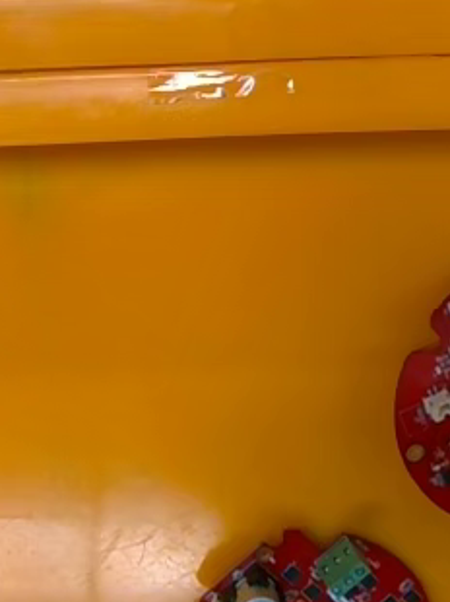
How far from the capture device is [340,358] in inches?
9.87

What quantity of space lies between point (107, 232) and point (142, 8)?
0.092m

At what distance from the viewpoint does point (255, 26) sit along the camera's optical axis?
158 mm

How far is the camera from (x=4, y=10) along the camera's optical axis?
0.520 feet

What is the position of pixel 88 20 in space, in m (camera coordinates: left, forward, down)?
(0.028, 0.159, -0.058)

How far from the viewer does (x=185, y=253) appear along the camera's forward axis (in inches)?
9.48

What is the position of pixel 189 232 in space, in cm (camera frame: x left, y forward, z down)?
(1.1, 23.9, -2.1)

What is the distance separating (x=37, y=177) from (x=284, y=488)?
0.134m

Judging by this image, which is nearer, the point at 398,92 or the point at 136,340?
the point at 398,92

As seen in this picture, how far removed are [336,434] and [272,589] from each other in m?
0.060

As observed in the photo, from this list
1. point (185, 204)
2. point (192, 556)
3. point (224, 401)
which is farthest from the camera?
point (192, 556)

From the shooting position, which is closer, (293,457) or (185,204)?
(185,204)

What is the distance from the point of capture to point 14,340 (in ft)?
0.827

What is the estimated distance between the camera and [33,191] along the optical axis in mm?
236

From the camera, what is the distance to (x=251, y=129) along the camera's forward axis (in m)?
0.165

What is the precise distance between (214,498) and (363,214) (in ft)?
0.368

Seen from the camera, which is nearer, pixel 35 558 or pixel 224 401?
pixel 224 401

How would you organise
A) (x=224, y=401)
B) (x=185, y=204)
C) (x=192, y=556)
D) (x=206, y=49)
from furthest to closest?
(x=192, y=556) → (x=224, y=401) → (x=185, y=204) → (x=206, y=49)

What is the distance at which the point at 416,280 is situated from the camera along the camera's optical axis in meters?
0.241

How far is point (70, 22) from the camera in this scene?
15.9 centimetres

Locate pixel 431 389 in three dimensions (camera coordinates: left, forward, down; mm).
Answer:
(-65, 238, 28)

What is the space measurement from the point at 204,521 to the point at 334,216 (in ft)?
0.390

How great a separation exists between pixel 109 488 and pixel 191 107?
0.155 metres
